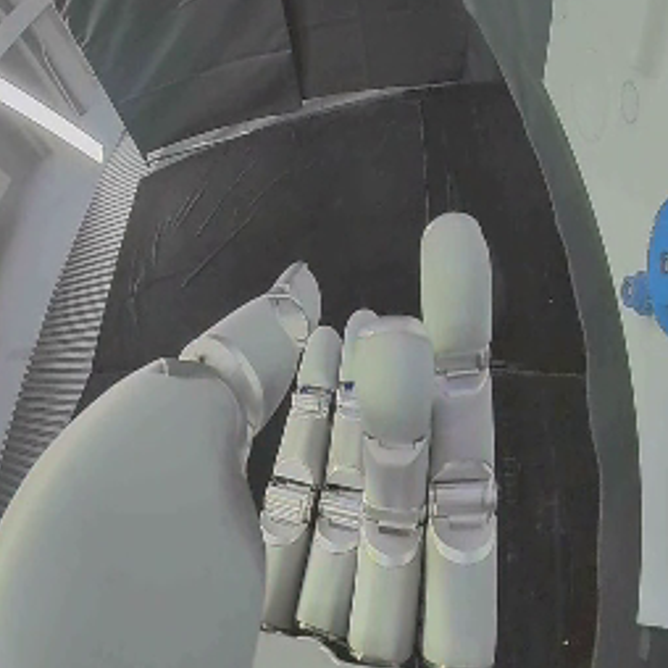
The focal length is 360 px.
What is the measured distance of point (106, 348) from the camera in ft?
3.074

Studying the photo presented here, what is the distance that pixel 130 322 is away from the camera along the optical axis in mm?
961

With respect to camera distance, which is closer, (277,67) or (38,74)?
(277,67)

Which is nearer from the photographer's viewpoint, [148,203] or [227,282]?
[227,282]

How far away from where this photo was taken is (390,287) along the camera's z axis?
0.884 m

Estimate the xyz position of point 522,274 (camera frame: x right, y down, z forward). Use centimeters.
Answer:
(47.6, -13.1, 87.6)

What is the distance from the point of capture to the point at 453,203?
3.147ft

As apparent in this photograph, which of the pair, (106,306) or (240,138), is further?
(240,138)

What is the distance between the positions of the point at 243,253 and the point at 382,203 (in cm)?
40.6

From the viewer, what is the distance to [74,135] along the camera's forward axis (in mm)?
1333

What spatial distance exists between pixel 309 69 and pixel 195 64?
403mm

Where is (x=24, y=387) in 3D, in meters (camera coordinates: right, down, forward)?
(-1.086, 0.109, 0.938)

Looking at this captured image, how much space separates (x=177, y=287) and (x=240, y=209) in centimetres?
28.2

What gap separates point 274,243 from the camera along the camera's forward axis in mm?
994

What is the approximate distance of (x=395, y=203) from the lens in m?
1.002

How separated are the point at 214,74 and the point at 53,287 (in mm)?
914

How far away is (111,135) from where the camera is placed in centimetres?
163.1

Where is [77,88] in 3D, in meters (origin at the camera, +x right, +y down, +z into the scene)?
(-1.658, -1.529, 1.934)

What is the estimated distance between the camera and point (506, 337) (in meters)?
0.814

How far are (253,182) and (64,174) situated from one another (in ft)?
4.089

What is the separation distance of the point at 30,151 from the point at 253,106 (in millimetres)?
1378
